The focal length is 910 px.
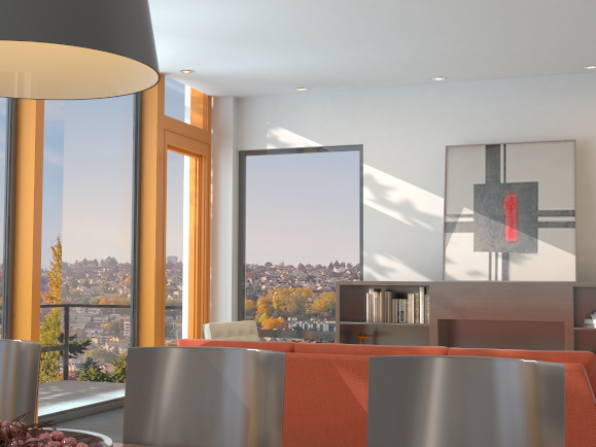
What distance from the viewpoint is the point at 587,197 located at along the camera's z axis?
8.75m

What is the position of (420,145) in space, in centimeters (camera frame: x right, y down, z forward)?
(123, -78, 929)

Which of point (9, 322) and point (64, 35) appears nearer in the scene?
point (64, 35)

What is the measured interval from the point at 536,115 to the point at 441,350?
5.15 metres

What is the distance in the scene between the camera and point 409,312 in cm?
858

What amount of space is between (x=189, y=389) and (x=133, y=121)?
20.7 feet

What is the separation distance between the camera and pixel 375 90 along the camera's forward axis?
9477 millimetres

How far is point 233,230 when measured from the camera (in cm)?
979

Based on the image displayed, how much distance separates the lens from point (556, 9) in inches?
267

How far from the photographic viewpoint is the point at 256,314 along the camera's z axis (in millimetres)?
9832

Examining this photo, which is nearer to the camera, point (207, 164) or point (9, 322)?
point (9, 322)

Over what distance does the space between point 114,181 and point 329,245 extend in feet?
8.17

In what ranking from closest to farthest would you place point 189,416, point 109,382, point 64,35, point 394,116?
point 64,35
point 189,416
point 109,382
point 394,116

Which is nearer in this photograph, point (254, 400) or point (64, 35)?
point (64, 35)

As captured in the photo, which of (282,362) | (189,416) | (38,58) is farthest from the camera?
(189,416)

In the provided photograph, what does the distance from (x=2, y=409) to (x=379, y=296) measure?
6.13 m

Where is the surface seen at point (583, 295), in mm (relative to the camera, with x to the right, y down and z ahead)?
(2620, 659, 8561)

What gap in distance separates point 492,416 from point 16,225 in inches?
205

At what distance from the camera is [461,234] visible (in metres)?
8.81

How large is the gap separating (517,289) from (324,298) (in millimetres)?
2161

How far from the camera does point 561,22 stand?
7098 millimetres

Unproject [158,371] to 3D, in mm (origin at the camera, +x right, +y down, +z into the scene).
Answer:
(-400, 422, 2588)

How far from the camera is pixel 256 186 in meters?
9.92
